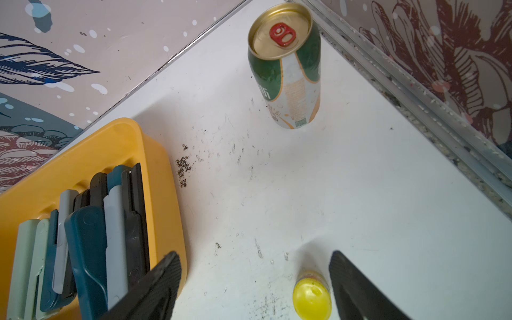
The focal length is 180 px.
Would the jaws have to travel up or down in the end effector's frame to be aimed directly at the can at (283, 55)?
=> up
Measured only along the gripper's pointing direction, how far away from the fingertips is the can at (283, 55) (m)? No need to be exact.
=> 0.10 m
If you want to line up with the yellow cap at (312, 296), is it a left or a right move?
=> right
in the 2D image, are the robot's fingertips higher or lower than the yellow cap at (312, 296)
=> higher
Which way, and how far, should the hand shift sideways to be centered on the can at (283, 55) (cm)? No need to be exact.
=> 2 cm to the right
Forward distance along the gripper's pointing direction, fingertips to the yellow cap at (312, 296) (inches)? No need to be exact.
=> 1 in
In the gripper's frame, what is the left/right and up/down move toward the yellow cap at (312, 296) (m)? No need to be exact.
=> 0.05 m to the right and 0.08 m down
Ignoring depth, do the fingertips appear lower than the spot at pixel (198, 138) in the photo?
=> yes
